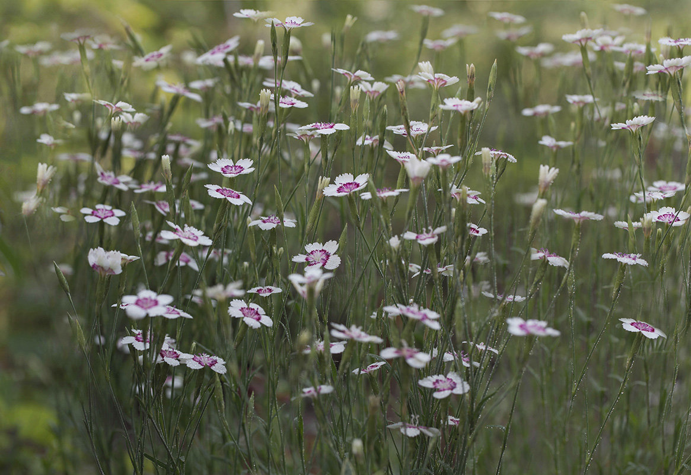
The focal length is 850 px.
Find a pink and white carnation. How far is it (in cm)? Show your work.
Position in the image: (445, 385)
Edges: (417, 383), (470, 386)
Size in the image = √((470 - 417)² + (386 - 383)²) = 53 px
Physical size ≈ 1.8 cm
Depth = focal length · physical size / size in the image = 850 · 1.8 / 53 = 28.9 cm
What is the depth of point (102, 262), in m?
0.30
